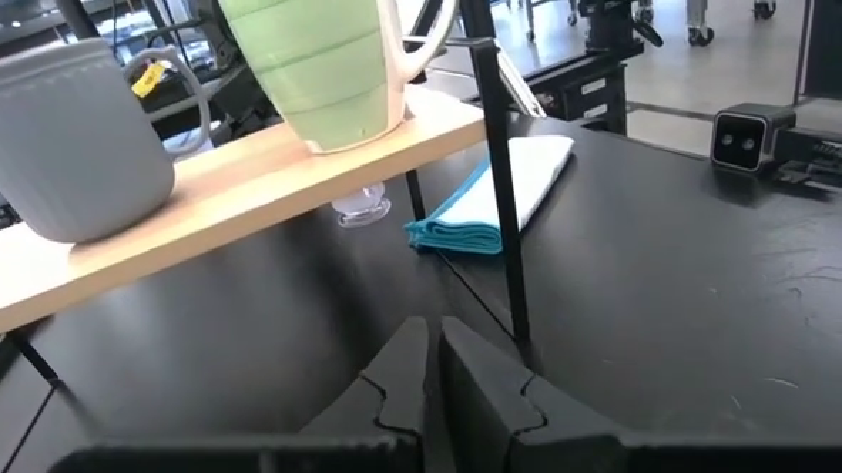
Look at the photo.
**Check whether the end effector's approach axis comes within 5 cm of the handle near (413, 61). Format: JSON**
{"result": false}

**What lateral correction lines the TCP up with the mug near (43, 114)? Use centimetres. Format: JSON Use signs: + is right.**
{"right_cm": -17.5}

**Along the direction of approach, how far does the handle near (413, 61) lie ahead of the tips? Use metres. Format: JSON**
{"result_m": 0.177}

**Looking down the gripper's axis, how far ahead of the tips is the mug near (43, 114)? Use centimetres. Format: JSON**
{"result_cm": 12.9}

